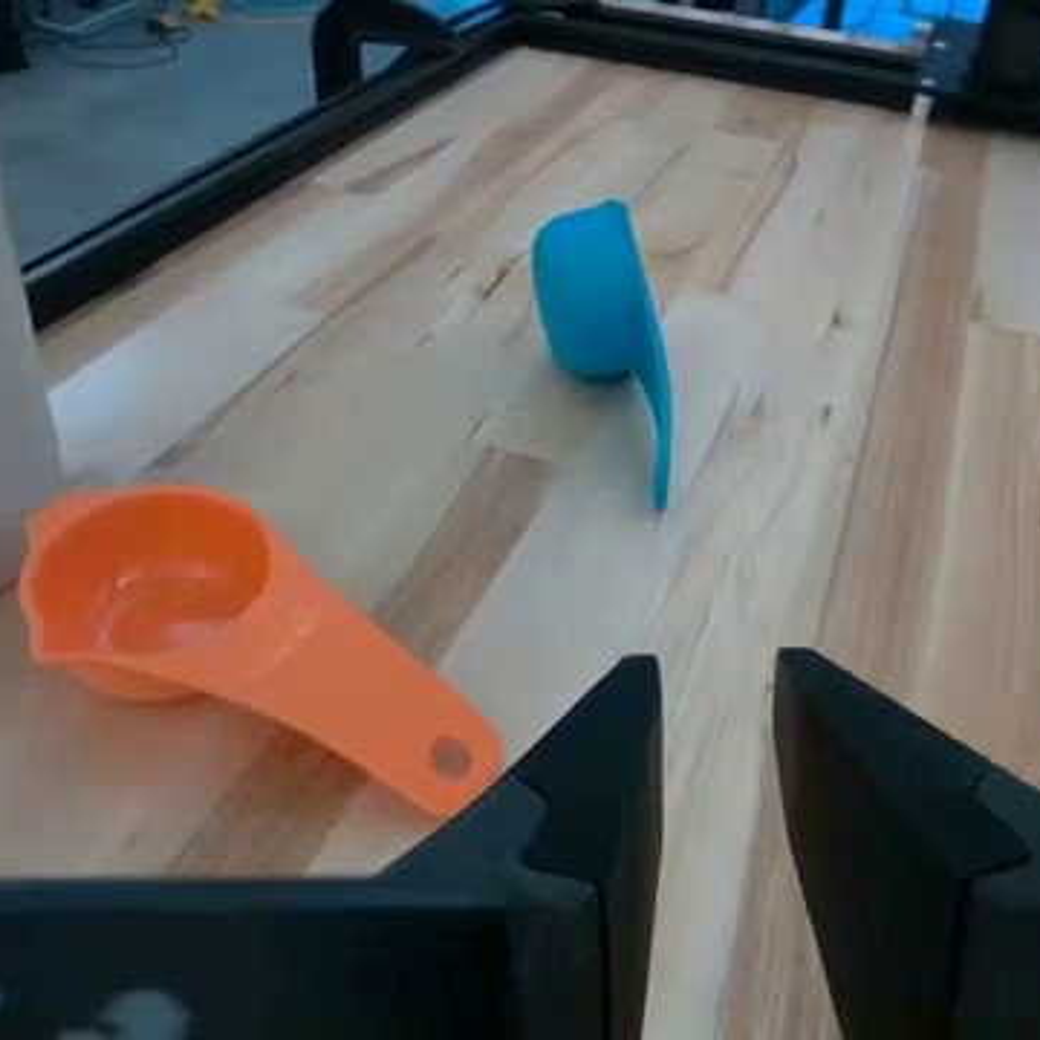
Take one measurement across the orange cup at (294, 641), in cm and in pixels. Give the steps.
True size ≈ 12.3 cm
Edges: (33, 546), (475, 707)
Apparent size = √((475 − 33)² + (707 − 546)²) = 470 px
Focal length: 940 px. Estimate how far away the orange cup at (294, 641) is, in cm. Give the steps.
Distance = focal length × true size ÷ apparent size = 940 × 12.3 ÷ 470 = 24.6 cm
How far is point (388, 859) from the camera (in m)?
0.221
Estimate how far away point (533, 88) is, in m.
0.646
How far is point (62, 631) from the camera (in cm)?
23.4
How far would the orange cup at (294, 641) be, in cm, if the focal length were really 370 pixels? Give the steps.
Distance = focal length × true size ÷ apparent size = 370 × 12.3 ÷ 470 = 9.7 cm
